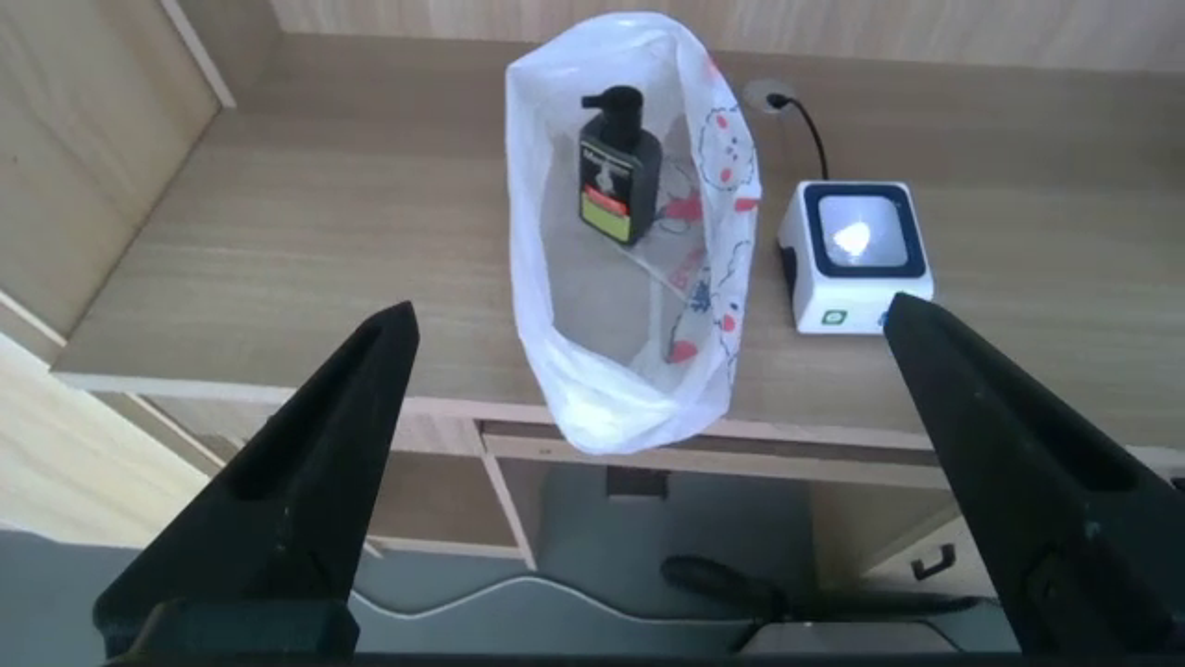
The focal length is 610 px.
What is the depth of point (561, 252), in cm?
51.3
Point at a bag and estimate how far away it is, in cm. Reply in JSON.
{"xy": [626, 314], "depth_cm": 48.0}
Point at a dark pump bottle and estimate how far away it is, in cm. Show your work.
Position in the image: (619, 147)
Edges: (580, 165), (660, 165)
Span in pixels = 660 - 580 = 80 px
Physical span ≈ 6.2 cm
Distance from the camera = focal length × physical span / span in pixels = 610 × 6.2 / 80 = 47.3 cm
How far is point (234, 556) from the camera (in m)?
0.07
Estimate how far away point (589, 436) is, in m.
0.39
